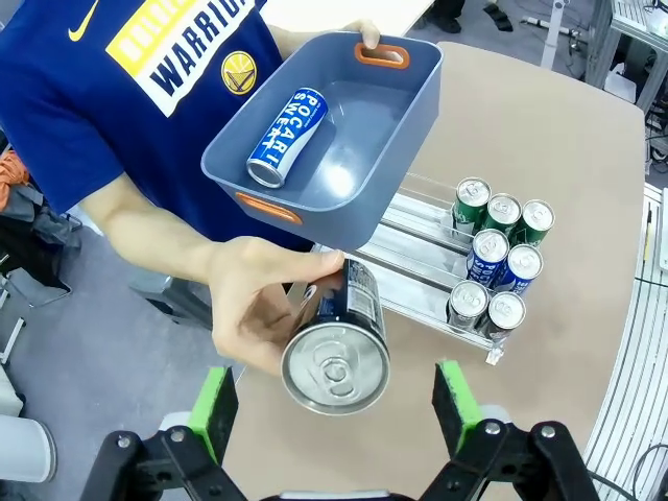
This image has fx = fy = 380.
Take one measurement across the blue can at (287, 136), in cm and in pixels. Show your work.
Actual size ≈ 4.7 cm
Edge pixels: (270, 126), (303, 146)
Size in pixels = √((303 - 270)² + (146 - 126)²) = 39 px
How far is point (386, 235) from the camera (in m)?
0.682
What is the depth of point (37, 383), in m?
1.688
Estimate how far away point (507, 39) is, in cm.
210.1
